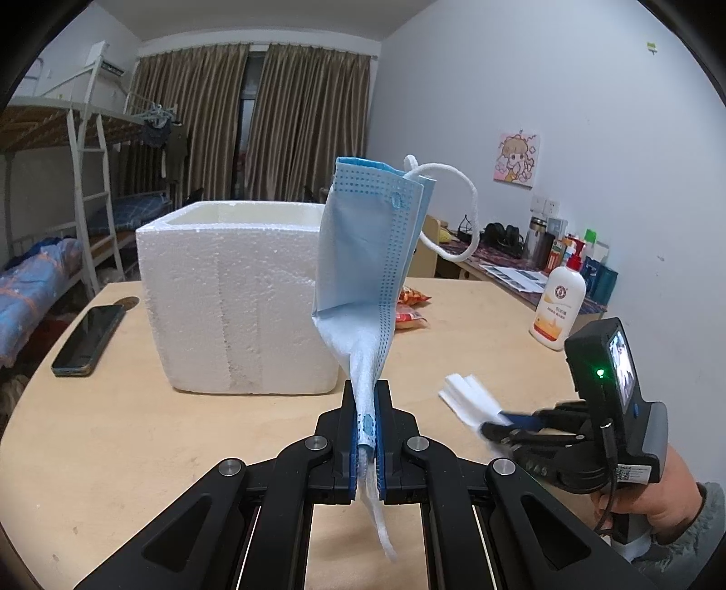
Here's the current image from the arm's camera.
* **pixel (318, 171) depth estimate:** 3195 mm.
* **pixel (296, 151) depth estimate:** 2973 mm.
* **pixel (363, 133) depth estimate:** 3091 mm.
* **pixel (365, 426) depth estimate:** 94 mm.
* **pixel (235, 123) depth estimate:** 2565 mm.
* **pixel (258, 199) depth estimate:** 3110 mm.
